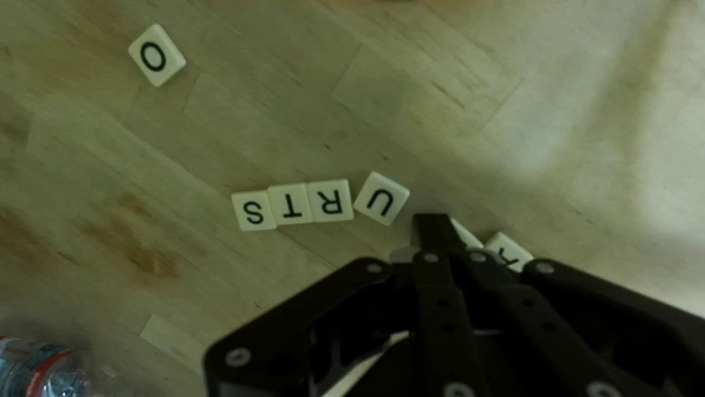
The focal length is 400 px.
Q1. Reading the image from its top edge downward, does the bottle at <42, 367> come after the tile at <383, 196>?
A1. Yes.

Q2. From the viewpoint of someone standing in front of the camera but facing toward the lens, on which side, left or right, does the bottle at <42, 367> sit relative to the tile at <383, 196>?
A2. Right.

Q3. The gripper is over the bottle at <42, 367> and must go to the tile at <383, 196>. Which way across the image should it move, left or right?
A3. Right.

